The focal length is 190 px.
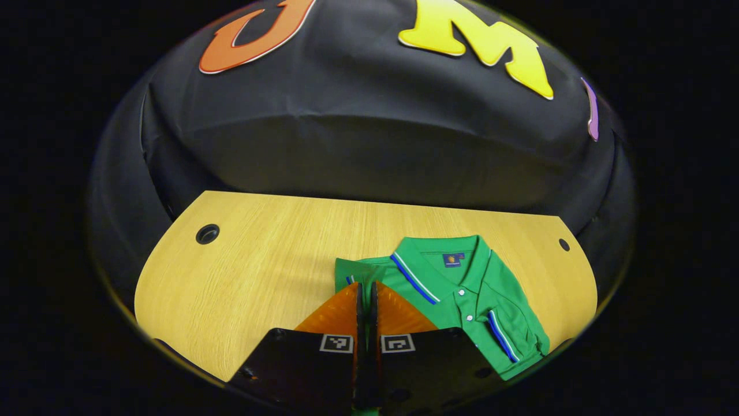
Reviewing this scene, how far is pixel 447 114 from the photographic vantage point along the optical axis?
221 mm

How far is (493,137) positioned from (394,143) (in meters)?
0.170

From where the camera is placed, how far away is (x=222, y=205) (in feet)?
0.958

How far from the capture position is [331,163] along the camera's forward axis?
0.296m

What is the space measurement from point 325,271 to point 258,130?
276mm

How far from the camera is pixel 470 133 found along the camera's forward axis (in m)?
0.233

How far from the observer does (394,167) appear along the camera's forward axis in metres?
0.294

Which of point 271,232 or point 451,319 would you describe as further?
point 271,232

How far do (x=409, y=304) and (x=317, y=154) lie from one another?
0.900 feet

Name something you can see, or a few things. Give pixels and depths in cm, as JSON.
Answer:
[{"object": "shirt", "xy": [461, 289], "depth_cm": 20.1}, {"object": "wooden table", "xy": [259, 272], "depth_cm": 19.3}]

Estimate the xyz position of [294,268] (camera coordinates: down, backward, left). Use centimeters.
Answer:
(7.9, -20.6, 9.2)

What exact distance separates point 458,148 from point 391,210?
166mm

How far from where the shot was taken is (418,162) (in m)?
0.282

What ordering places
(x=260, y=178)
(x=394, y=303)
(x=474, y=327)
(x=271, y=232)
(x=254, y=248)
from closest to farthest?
(x=394, y=303), (x=474, y=327), (x=254, y=248), (x=271, y=232), (x=260, y=178)

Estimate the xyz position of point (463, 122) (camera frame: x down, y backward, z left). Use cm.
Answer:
(-15.5, -22.4, -14.5)

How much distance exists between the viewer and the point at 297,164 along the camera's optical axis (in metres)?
0.296

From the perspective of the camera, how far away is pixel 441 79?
18.5cm

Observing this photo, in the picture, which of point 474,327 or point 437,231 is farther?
point 437,231
